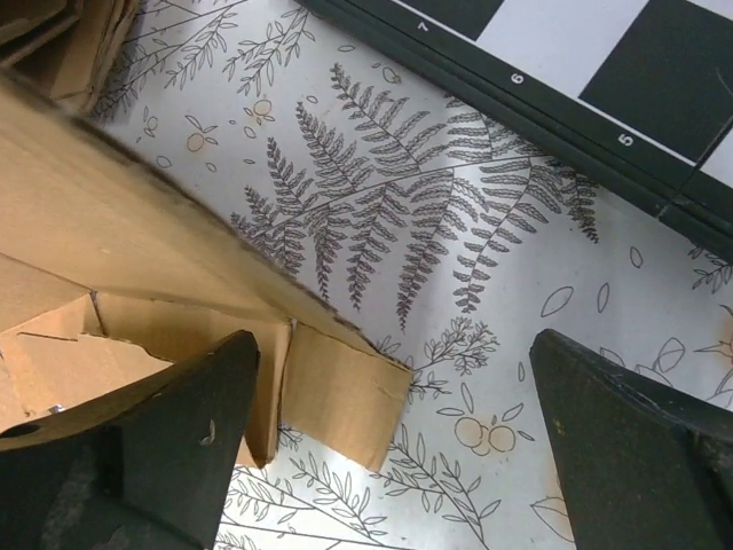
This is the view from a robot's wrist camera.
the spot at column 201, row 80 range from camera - 21.3 cm
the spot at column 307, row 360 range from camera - 17.5 cm
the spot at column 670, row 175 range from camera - 12.3 cm
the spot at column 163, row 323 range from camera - 19.3 cm
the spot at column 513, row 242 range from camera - 15.6 cm
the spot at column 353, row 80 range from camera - 18.5 cm
